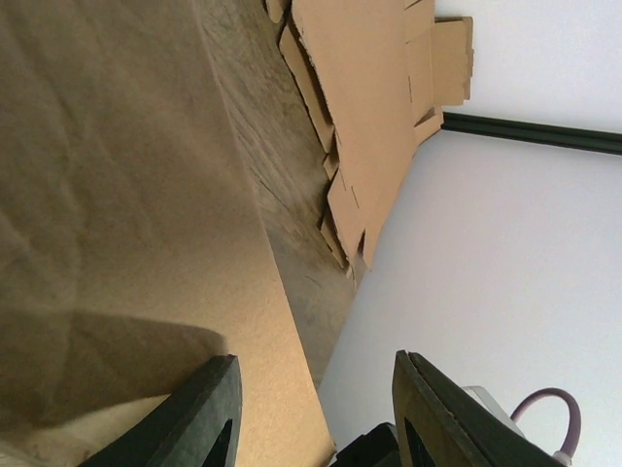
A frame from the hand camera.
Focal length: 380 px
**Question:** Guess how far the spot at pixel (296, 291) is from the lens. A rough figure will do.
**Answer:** About 0.53 meters.

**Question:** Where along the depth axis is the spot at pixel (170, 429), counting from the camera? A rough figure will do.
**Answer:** About 0.06 meters.

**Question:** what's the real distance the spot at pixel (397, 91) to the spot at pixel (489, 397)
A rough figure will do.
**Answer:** About 0.55 meters.

